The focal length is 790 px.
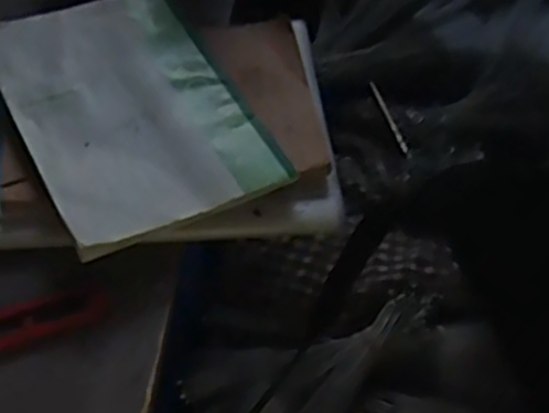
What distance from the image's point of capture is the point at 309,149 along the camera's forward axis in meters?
0.492

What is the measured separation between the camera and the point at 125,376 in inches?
16.66

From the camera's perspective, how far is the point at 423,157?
625 mm

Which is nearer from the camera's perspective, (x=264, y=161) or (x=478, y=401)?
(x=264, y=161)

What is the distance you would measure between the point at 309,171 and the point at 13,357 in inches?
7.88

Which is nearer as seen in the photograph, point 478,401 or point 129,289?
point 129,289

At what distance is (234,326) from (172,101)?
0.585ft

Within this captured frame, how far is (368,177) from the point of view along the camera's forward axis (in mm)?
679

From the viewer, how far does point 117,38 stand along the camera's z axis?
0.533m

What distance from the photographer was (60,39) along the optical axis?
52.5 cm

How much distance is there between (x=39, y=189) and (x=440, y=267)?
0.297 metres

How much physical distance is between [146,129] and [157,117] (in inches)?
0.48

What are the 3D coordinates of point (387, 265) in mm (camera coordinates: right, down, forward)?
(84, 44, 597)

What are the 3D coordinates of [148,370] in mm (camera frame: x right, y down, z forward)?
(-68, 88, 426)

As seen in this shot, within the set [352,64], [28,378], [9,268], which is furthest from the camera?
[352,64]

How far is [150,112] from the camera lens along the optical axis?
0.496 m

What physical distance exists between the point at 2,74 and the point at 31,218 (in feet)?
0.348

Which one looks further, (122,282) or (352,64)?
(352,64)

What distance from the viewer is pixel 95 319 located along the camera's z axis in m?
0.438

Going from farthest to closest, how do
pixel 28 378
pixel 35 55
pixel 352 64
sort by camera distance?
pixel 352 64
pixel 35 55
pixel 28 378

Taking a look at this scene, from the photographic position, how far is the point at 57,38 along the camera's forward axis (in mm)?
526

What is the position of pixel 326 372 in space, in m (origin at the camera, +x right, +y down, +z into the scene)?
(0.036, 0.116, 0.557)

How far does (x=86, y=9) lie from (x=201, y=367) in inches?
10.39
